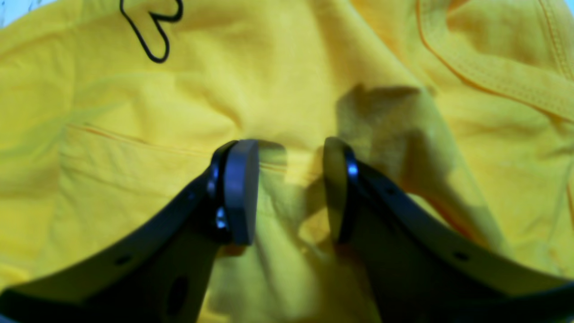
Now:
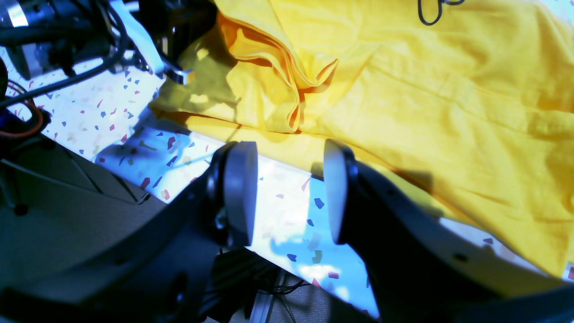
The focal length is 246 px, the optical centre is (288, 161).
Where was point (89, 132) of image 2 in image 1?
out of view
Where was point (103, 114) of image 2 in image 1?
out of view
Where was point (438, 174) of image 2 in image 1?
out of view
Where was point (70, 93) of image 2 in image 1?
out of view
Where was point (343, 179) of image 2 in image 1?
on the gripper
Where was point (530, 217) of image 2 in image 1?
out of view
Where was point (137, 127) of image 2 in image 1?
out of view
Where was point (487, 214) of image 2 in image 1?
out of view
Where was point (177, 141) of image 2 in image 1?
out of view
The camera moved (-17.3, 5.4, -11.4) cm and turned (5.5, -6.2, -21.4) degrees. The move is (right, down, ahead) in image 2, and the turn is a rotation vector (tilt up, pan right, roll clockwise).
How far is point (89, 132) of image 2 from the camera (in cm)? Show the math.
Same point in image 1: out of view, so can't triangulate
Depth by eye ≈ 35.1 cm
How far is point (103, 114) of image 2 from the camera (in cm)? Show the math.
Same point in image 1: out of view, so can't triangulate
Depth by eye ≈ 34.9 cm
